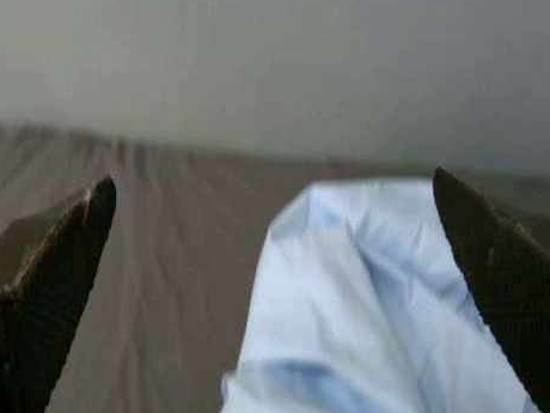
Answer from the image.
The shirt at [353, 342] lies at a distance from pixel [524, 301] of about 267 millimeters.
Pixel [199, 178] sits 670 millimeters from the camera.
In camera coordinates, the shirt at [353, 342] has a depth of 348 millimeters.
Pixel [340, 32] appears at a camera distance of 504 millimeters.
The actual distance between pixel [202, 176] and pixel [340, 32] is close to 298 millimeters.
